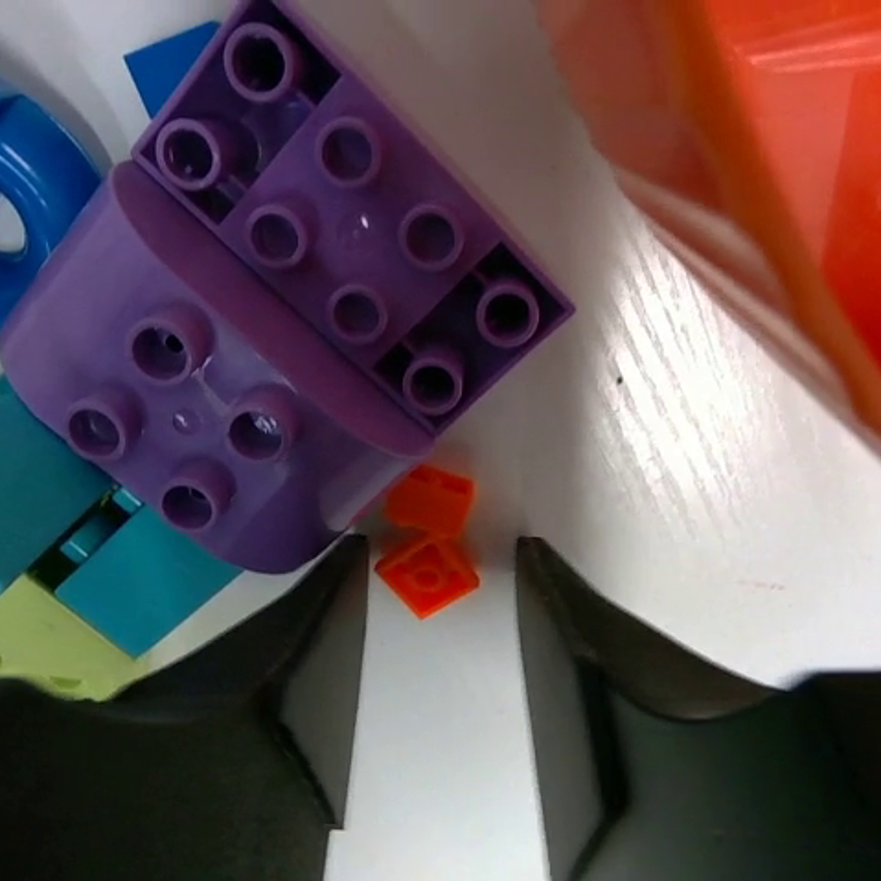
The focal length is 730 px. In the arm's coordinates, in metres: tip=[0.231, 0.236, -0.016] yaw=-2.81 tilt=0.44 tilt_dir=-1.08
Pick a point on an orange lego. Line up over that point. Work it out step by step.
Orange lego: pixel (425, 571)
Spot straight below the gripper: (439, 555)
Gap right in the picture ≈ -0.003 m
Gap up in the picture ≈ -0.004 m
Picture right, in the arm's axes = (cos(yaw), sin(yaw)) = (cos(-2.81), sin(-2.81)) = (-0.946, -0.326)
Picture up, in the arm's axes = (-sin(yaw), cos(yaw)) = (0.326, -0.946)
Move = gap right × picture right + gap up × picture up = -0.003 × (-0.946, -0.326) + (-0.004) × (0.326, -0.946) = (0.002, 0.005) m
New position = tip + move = (0.231, 0.236) + (0.002, 0.005) = (0.233, 0.241) m
Length of the move = √(0.002² + 0.005²) = 0.005 m
Lined up before the move (within 0.02 m)? 0.005 < 0.02, so yes
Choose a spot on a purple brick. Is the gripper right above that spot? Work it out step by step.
Purple brick: pixel (148, 344)
Spot straight below the gripper: (439, 555)
Gap right in the picture ≈ -0.034 m
Gap up in the picture ≈ 0.054 m
Picture right, in the arm's axes = (cos(yaw), sin(yaw)) = (cos(-2.81), sin(-2.81)) = (-0.946, -0.326)
Picture up, in the arm's axes = (-sin(yaw), cos(yaw)) = (0.326, -0.946)
Move = gap right × picture right + gap up × picture up = -0.034 × (-0.946, -0.326) + 0.054 × (0.326, -0.946) = (0.050, -0.040) m
New position = tip + move = (0.231, 0.236) + (0.050, -0.040) = (0.281, 0.196) m
Length of the move = √(0.050² + (-0.040)²) = 0.064 m
Lined up (within 0.02 m)? 0.064 ≥ 0.02, so no
